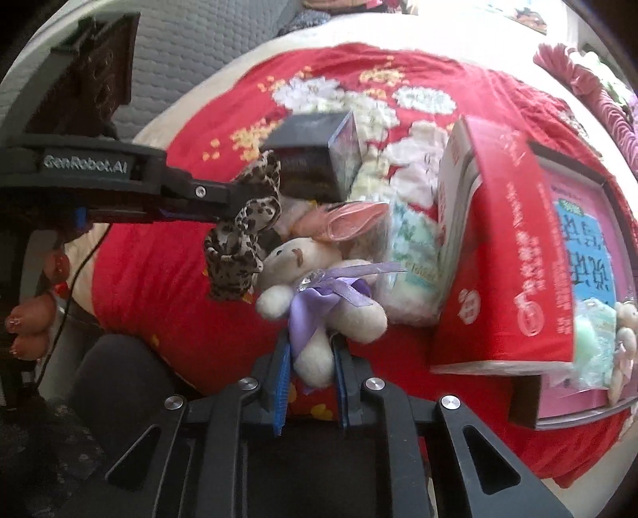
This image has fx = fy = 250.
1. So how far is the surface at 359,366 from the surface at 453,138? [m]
0.175 meters.
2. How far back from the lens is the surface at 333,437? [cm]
14.8 centimeters.
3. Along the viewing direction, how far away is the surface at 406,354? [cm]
16.1 centimeters.
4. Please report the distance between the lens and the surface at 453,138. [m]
0.146 meters.
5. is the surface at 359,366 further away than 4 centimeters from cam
Yes.
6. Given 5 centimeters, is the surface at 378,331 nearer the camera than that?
No.
